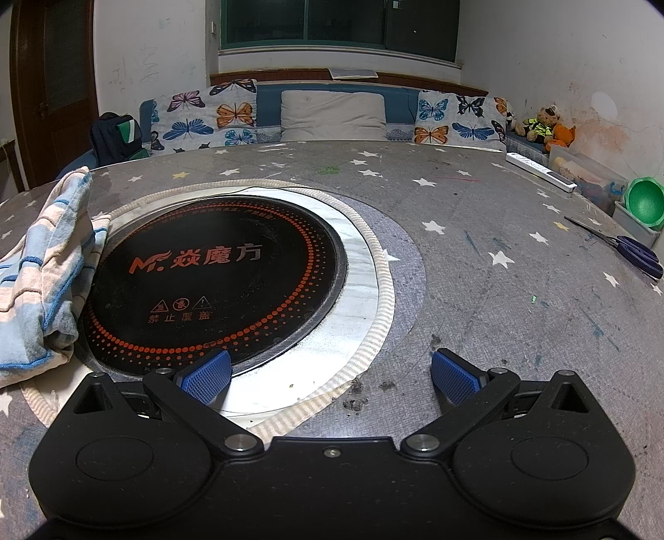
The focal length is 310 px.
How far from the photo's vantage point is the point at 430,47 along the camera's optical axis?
2147 millimetres

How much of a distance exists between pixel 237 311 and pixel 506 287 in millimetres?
194

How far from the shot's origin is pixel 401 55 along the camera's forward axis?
6.888ft

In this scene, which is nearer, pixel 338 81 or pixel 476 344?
pixel 476 344

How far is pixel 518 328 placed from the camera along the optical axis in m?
0.18

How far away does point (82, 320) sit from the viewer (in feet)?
0.56

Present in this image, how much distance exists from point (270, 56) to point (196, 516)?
101.72 inches

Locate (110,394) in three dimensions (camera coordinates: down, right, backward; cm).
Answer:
(3.2, -6.0, -6.3)

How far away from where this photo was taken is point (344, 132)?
5.041 ft

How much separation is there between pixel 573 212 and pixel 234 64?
241.7cm

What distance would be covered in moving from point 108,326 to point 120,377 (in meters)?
0.05

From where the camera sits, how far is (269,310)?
191mm

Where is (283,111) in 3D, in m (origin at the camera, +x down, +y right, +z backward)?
(-0.927, -0.274, -1.563)

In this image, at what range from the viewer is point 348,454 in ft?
0.18

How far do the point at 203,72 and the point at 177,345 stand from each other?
197.7cm

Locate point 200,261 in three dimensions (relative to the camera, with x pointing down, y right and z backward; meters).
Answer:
(-0.012, -0.104, -0.229)

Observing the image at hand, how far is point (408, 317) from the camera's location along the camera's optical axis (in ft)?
0.61

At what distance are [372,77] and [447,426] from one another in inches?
85.84

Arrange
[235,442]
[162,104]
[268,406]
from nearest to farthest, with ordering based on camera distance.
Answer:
[235,442] < [268,406] < [162,104]

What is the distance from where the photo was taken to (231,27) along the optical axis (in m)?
1.77

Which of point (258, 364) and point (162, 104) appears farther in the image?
point (162, 104)

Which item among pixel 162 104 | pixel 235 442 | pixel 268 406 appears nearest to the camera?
pixel 235 442

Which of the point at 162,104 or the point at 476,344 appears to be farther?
the point at 162,104
